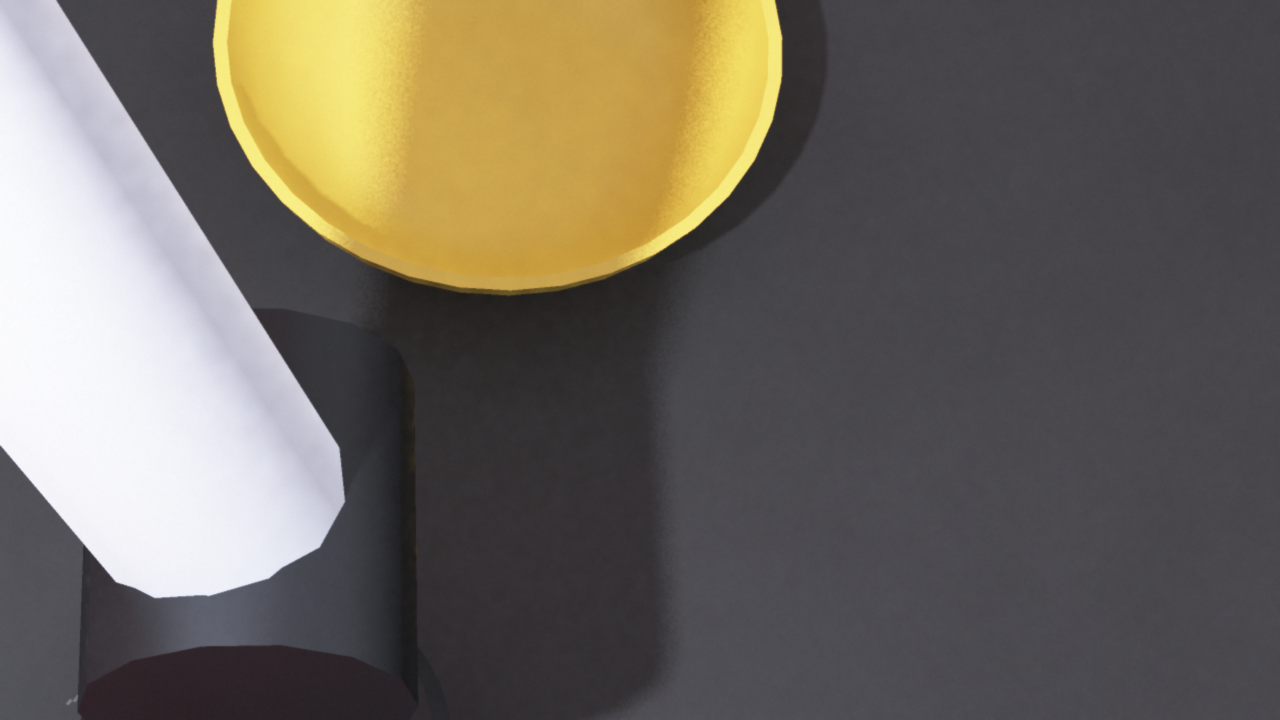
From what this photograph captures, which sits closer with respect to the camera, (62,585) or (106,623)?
(106,623)

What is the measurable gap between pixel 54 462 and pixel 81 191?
0.066 m

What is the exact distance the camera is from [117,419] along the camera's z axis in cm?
49.0

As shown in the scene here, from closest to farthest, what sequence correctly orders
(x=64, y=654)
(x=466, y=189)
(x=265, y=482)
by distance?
(x=265, y=482)
(x=64, y=654)
(x=466, y=189)

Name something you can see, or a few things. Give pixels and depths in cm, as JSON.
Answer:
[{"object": "bowl", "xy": [500, 126], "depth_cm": 77.1}]

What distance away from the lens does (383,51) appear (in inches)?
30.61

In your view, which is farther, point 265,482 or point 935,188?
point 935,188

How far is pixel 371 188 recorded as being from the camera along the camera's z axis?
759mm

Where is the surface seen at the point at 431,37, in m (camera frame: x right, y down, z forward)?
(-0.049, -0.075, 0.780)

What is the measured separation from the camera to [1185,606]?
73.2 cm

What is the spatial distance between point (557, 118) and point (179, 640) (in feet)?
0.845

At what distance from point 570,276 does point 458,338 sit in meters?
0.040

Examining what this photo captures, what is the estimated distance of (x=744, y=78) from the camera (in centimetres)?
75.9

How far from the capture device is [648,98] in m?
0.776

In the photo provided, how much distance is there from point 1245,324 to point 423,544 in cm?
19.6

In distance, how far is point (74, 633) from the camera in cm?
71.0

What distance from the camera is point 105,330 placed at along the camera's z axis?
0.471 meters

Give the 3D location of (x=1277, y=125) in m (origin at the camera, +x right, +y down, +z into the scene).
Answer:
(0.151, -0.055, 0.791)
